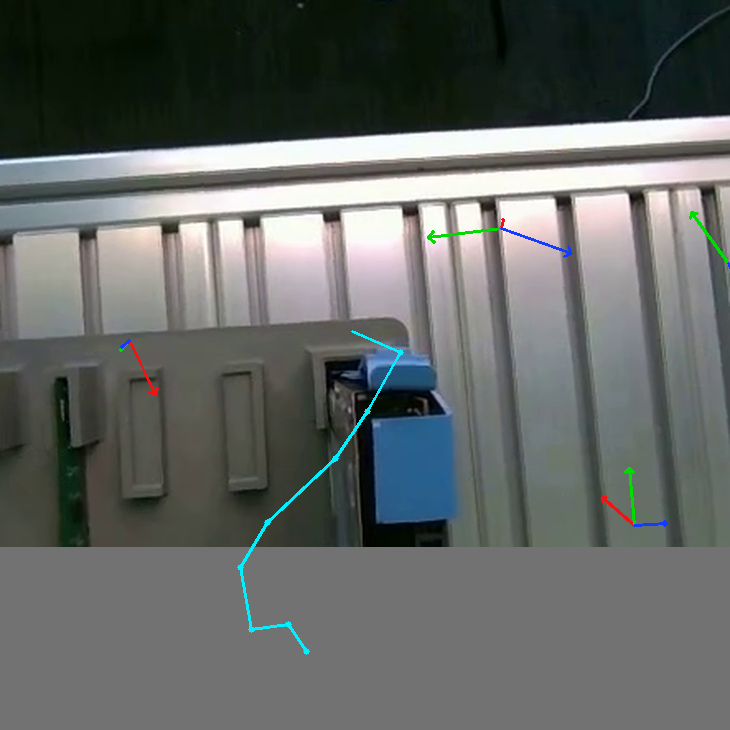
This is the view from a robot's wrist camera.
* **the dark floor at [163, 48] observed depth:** 114 cm
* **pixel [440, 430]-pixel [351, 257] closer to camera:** pixel [440, 430]
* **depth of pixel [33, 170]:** 31 cm
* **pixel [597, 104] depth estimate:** 121 cm
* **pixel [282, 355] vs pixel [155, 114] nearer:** pixel [282, 355]
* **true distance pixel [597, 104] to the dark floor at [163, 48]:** 78 cm
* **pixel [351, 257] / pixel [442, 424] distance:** 17 cm
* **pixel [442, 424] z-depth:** 16 cm
